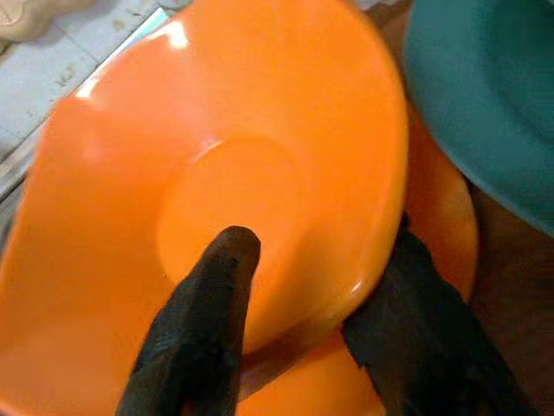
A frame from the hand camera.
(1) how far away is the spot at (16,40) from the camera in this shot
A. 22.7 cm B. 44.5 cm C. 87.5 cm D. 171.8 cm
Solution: B
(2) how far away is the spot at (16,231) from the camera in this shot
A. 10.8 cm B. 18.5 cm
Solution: B
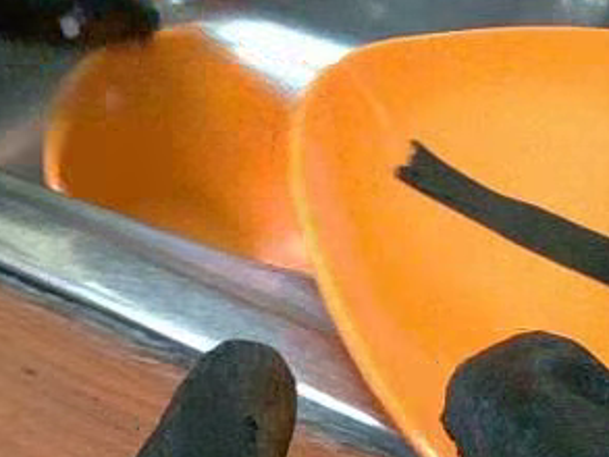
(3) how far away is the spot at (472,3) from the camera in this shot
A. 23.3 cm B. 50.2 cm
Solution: B
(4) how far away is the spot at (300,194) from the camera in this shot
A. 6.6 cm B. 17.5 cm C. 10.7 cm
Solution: B
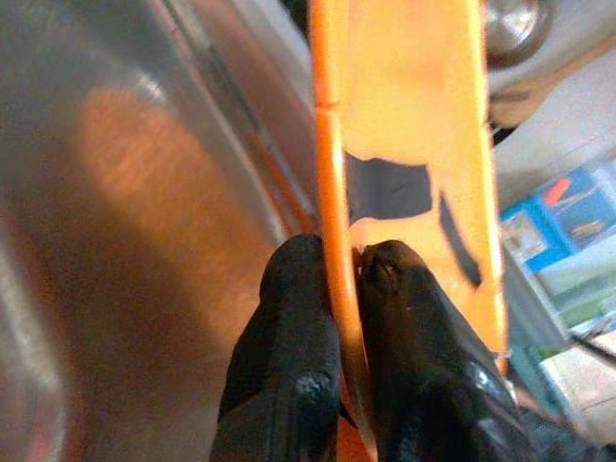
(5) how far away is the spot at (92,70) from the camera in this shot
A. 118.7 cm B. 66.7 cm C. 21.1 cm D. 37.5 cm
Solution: C
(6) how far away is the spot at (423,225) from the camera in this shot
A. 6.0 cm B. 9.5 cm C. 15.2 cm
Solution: C
